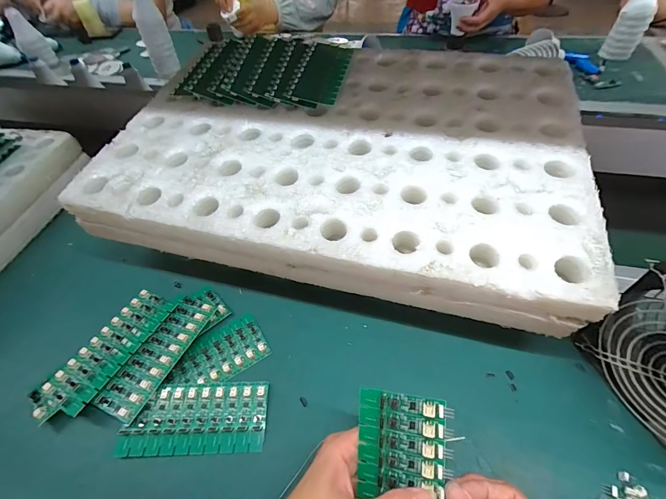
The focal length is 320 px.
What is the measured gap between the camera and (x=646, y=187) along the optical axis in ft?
1.686

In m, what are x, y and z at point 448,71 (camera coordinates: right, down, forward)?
(0.159, -0.246, 0.446)

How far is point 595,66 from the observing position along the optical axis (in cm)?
75.8

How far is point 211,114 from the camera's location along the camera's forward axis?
1.451 feet

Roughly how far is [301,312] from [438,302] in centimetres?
16.8

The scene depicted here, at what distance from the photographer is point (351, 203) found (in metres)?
0.334

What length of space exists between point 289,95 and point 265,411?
14.75 inches

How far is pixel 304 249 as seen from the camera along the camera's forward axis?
1.011 feet

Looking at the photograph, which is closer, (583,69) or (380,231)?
(380,231)

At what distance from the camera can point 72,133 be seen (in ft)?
1.867

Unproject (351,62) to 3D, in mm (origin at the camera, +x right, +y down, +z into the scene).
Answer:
(27, -276, 477)

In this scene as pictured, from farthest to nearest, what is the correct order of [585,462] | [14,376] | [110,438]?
1. [14,376]
2. [110,438]
3. [585,462]

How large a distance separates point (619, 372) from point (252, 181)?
41.4cm

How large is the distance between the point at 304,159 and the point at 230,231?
0.125m

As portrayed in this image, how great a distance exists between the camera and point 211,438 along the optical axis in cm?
31.0

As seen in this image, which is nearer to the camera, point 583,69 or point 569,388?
point 569,388

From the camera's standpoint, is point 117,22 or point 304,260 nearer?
point 304,260

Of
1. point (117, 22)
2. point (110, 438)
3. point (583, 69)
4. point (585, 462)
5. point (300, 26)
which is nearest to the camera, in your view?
point (585, 462)

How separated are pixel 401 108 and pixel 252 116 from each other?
195mm

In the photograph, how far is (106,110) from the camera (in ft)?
2.536

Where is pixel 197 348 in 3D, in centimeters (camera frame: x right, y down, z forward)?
(-15.4, 11.3, 36.9)

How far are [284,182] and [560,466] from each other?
374 mm

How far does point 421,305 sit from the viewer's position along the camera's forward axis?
329 millimetres
